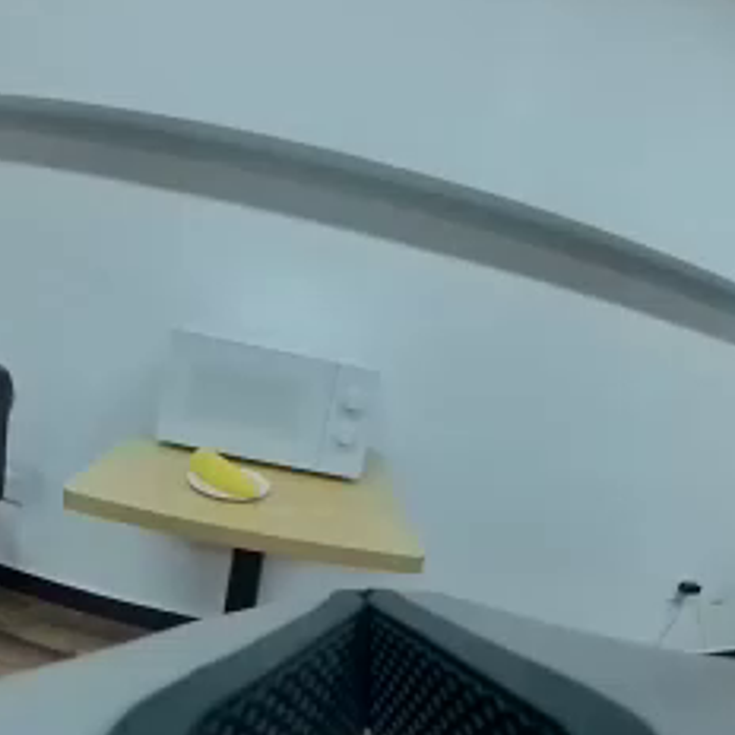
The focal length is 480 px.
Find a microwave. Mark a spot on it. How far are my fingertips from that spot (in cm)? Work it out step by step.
Where the fingertips would meet: at (381, 585), depth ~ 11.0 cm
Microwave: at (248, 400), depth ~ 98.7 cm
Ahead = object depth - fingertip depth = 98.7 - 11.0 = 87.7 cm
Right of the fingertips ~ -21.8 cm
Down from the fingertips ~ 2.0 cm
Distance = sqrt(ahead**2 + right**2 + down**2) = sqrt(87.7**2 + (-21.8)**2 + 2.0**2) = 90.4 cm
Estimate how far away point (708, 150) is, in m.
1.15
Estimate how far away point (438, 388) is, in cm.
133.6
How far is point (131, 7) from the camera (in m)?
1.02
